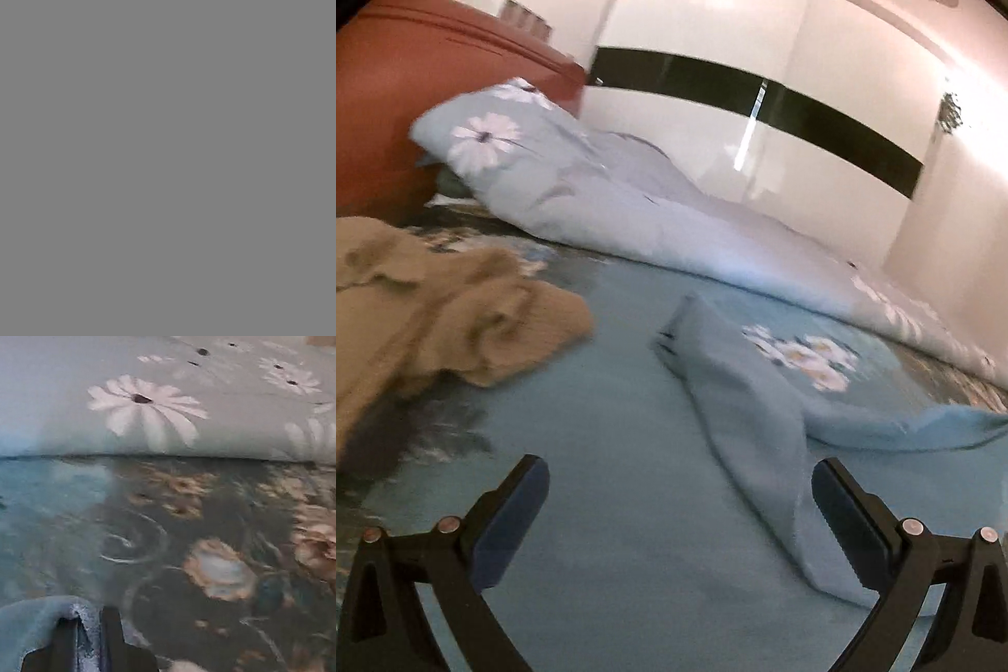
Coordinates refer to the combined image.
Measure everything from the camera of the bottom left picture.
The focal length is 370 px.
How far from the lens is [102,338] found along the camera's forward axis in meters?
1.049

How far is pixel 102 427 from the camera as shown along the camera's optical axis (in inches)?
20.34

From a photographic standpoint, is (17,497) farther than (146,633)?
Yes

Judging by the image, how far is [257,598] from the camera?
0.335 m

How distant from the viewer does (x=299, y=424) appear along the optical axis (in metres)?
0.550

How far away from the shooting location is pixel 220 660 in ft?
0.915

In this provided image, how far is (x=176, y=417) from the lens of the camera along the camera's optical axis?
533 millimetres

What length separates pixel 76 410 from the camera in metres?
0.537

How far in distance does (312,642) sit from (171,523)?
0.665 ft

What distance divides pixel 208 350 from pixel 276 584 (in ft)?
2.777

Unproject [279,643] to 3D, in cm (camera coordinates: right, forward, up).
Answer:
(10.0, 29.4, -11.5)

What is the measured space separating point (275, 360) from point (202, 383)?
1.339 ft

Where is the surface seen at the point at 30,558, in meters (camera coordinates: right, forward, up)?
(-0.138, 0.359, -0.055)

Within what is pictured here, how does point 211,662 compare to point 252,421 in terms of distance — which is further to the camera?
point 252,421

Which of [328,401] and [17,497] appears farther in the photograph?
[328,401]

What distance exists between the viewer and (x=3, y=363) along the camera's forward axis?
0.781 meters

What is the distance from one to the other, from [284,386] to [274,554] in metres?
0.462

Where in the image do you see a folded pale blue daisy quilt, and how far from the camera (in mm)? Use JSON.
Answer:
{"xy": [84, 402], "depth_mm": 560}
